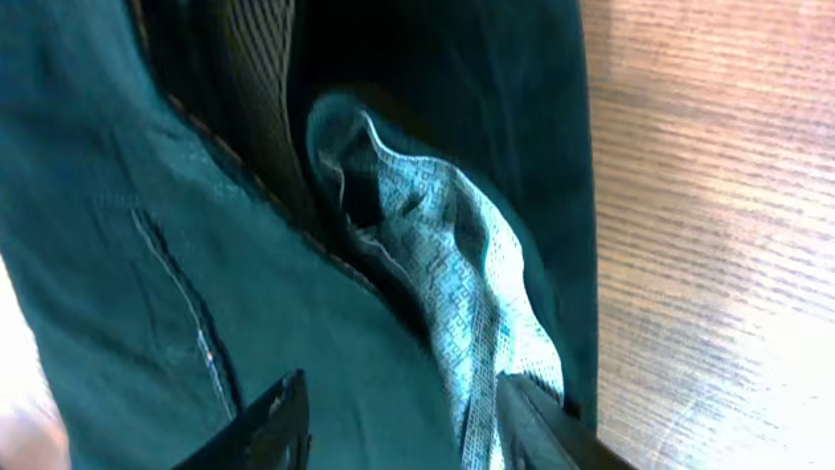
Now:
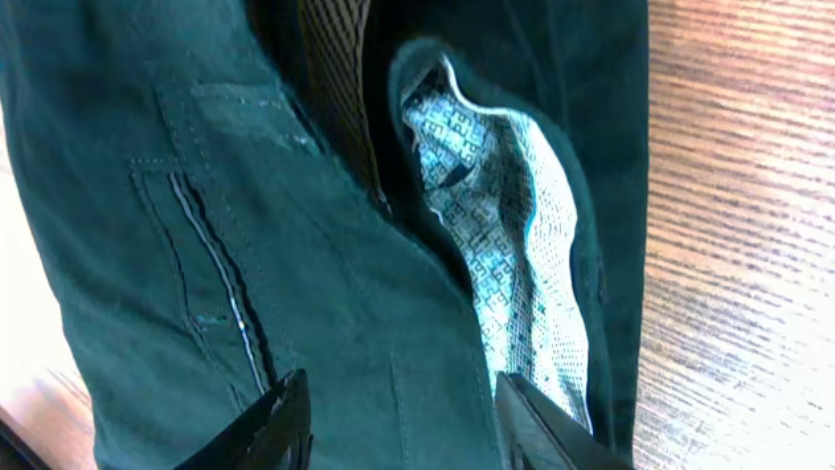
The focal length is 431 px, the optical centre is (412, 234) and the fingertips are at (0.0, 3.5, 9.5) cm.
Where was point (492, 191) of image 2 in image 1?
[447, 217]
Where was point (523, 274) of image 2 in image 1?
[484, 297]
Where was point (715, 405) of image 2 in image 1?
[675, 426]
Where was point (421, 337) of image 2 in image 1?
[379, 371]
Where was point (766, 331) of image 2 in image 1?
[719, 350]
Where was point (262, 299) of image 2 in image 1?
[227, 331]
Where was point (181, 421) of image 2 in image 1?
[153, 451]
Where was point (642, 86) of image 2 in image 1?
[583, 119]
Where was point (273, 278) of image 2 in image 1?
[235, 311]
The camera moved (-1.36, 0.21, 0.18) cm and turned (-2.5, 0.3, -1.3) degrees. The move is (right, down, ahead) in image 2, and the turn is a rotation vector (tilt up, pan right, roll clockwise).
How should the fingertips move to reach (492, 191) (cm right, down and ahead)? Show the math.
Same point in image 1: (447, 217)
Lens distortion: small
With the camera's turn undone = (447, 217) rotated by (2.5, -0.3, 1.3) degrees = (445, 199)
Disparity in x = 445 - 492 = -47 px
Pixels from centre = 445 - 412 = 33 px
Depth = (focal length * move right - pixels from centre * move ahead) / disparity = (431 * (-1.36) - 33 * 0.18) / (-47) = (-586.16 - 5.94) / (-47) = -592.1 / (-47) = 12.6 cm
Right of the camera = (x - centre x) * depth / focal length = (492 - 412) * 12.6 / 431 = 2.3 cm
Down from the camera = (y - centre y) * depth / focal length = (191 - 234) * 12.6 / 431 = -1.3 cm
Offset = (right, down, depth) - fingertips = (2.3, -1.3, 12.6) - (0.0, 3.5, 9.5) = (2.3, -4.8, 3.1) cm
Between the fingers? no
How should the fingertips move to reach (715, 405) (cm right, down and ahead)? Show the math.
Same point in image 1: (675, 426)
Lens distortion: small
With the camera's turn undone = (675, 426) rotated by (2.5, -0.3, 1.3) degrees = (663, 409)
Disparity in x = 663 - 715 = -52 px
Pixels from centre = 663 - 412 = 251 px
Depth = (focal length * move right - pixels from centre * move ahead) / disparity = (431 * (-1.36) - 251 * 0.18) / (-52) = (-586.16 - 45.18) / (-52) = -631.34 / (-52) = 12.1 cm
Right of the camera = (x - centre x) * depth / focal length = (715 - 412) * 12.1 / 431 = 8.5 cm
Down from the camera = (y - centre y) * depth / focal length = (405 - 234) * 12.1 / 431 = 4.8 cm
Offset = (right, down, depth) - fingertips = (8.5, 4.8, 12.1) - (0.0, 3.5, 9.5) = (8.5, 1.3, 2.6) cm
Between the fingers? no
